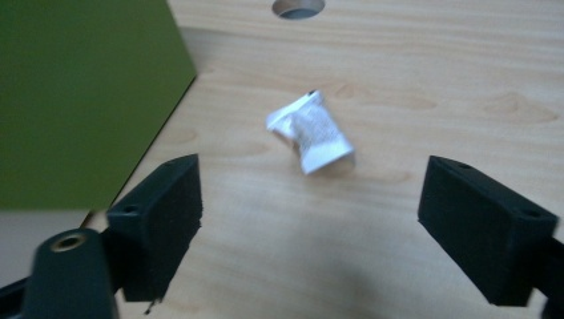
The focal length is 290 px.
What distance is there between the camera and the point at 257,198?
0.162 m

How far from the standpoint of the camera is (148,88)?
0.579 feet

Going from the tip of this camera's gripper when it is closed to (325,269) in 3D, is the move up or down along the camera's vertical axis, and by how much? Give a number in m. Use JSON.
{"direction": "down", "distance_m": 0.046}

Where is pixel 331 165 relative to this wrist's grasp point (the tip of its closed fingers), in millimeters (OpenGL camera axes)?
(21, 3, -57)

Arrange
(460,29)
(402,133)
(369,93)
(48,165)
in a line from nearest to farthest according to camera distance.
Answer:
(48,165), (402,133), (369,93), (460,29)

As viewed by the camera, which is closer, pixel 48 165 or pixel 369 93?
pixel 48 165

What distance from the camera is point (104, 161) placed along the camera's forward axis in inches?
6.16

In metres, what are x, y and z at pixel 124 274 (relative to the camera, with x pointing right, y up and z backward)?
(-0.036, -0.026, -0.065)

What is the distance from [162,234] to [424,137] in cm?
15.8

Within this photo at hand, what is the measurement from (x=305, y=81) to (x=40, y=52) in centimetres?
15.0

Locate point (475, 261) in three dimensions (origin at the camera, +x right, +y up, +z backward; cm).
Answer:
(4.9, -2.6, -7.3)

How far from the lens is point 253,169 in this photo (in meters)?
0.173

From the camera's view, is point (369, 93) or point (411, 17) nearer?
point (369, 93)

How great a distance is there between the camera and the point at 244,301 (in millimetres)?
133

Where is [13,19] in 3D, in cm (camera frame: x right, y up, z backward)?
(-9.8, 5.1, -10.6)

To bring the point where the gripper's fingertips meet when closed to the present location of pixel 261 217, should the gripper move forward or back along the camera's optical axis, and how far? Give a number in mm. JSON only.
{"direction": "forward", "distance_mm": 43}

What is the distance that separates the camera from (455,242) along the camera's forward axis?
0.080 metres

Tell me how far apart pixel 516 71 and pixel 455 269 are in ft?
0.498

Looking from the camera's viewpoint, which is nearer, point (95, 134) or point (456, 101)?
point (95, 134)

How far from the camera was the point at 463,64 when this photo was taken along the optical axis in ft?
0.673

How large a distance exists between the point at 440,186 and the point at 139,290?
0.279 feet

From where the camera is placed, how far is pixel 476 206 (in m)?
0.072

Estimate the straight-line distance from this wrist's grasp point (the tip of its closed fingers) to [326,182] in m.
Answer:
0.054

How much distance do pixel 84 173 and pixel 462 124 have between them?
0.704 ft

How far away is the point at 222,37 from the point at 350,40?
110mm

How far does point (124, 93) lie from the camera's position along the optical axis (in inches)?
6.28

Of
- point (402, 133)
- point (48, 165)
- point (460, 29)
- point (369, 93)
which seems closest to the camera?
point (48, 165)
